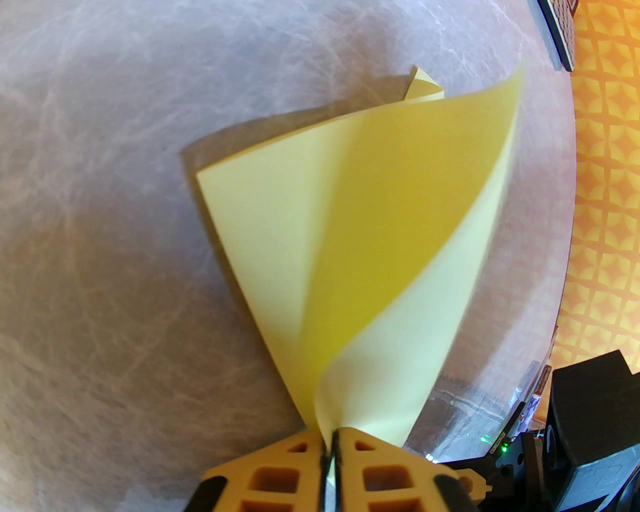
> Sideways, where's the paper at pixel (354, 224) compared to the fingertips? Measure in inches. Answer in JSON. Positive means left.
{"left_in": -0.5}
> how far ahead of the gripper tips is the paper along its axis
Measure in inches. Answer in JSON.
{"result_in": 0.4}
